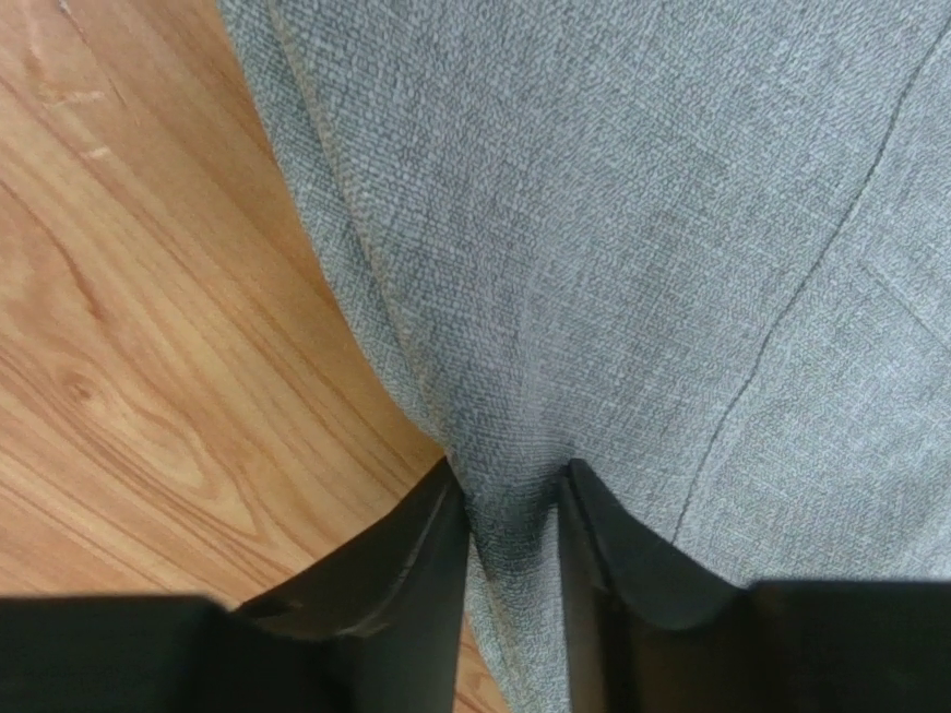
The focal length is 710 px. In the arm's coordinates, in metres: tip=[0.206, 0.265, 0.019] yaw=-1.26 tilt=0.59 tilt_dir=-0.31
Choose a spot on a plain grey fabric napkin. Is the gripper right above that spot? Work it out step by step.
Plain grey fabric napkin: at (771, 252)
Spot straight below the gripper: (509, 471)
Gap right in the picture: about 0.059 m
Gap up in the picture: about 0.042 m
Picture right, in the arm's axes = (cos(yaw), sin(yaw)) = (cos(-1.26), sin(-1.26)) = (0.306, -0.952)
Picture up, in the arm's axes = (-sin(yaw), cos(yaw)) = (0.952, 0.306)
Move = gap right * picture right + gap up * picture up = 0.059 * (0.306, -0.952) + 0.042 * (0.952, 0.306) = (0.058, -0.043) m
Goal = tip + move = (0.206, 0.265) + (0.058, -0.043) = (0.264, 0.222) m
Distance to move = sqrt(0.058^2 + (-0.043)^2) = 0.072 m
Lined up (within 0.02 m)? 0.072 >= 0.02, so no
